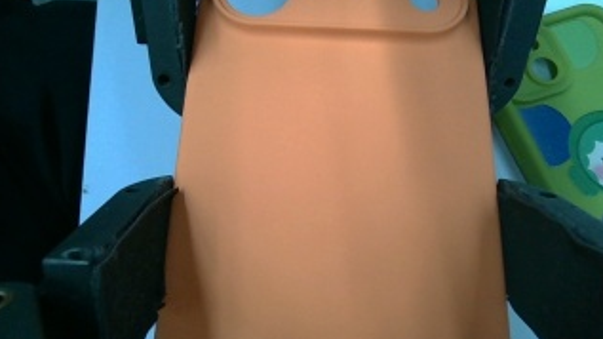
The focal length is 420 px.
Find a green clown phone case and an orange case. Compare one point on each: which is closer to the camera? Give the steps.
Green clown phone case: pixel (592, 124), depth ≈ 19.1 cm
Orange case: pixel (333, 269), depth ≈ 8.0 cm
Comparison: 8.0 < 19.1
Closer: orange case
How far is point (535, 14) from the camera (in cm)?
10.0
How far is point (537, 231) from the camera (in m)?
0.073
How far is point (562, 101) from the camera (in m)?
0.194
